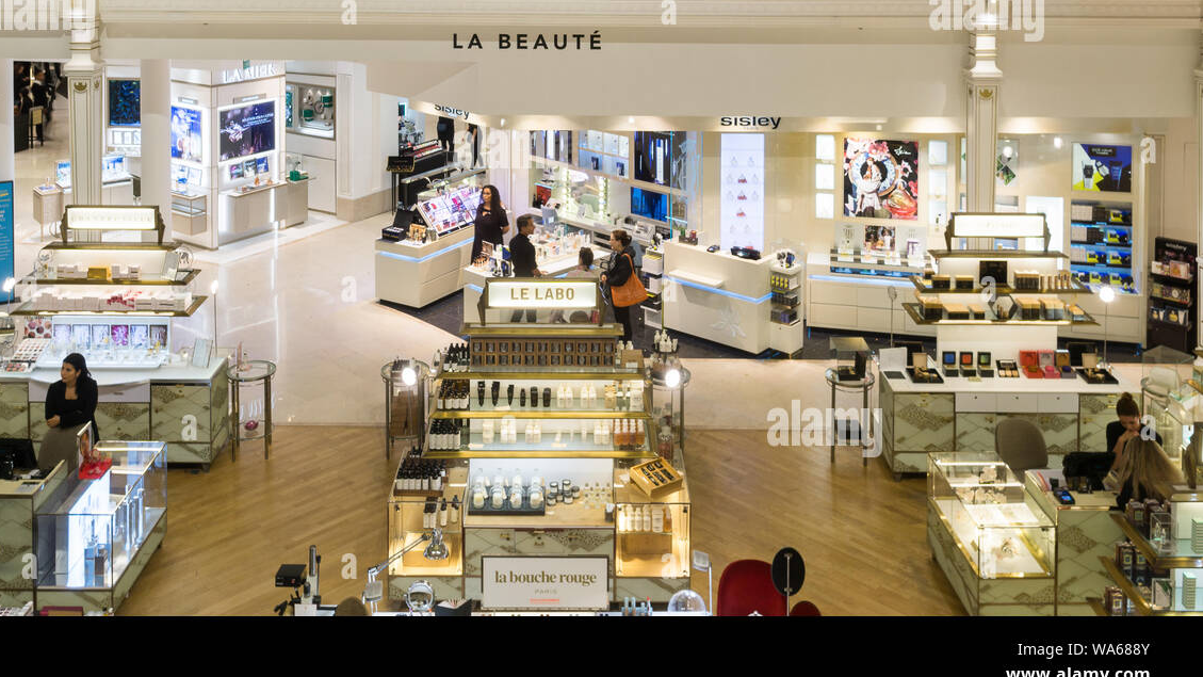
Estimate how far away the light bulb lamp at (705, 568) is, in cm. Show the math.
Endpoints: (693, 550), (714, 613)
Physical size ≈ 35.4 cm
Apparent size = √((714 − 693)² + (613 − 550)²) = 66 px
Focal length ≈ 1310 px
Depth = focal length × physical size ÷ apparent size = 1310 × 35.4 ÷ 66 = 702.6 cm
